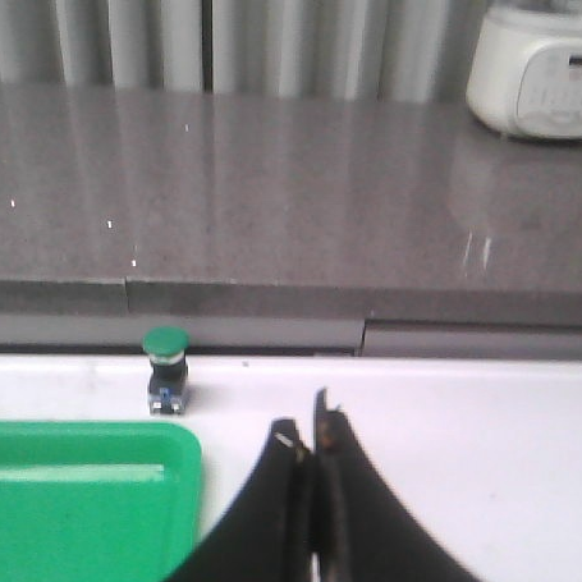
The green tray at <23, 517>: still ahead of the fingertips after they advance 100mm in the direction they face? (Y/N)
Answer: Y
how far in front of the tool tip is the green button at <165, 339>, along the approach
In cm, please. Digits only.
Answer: 38.2
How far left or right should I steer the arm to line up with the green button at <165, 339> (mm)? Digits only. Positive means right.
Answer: -118
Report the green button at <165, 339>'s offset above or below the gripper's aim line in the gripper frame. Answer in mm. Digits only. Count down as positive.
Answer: 152
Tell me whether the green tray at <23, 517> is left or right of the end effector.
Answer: left
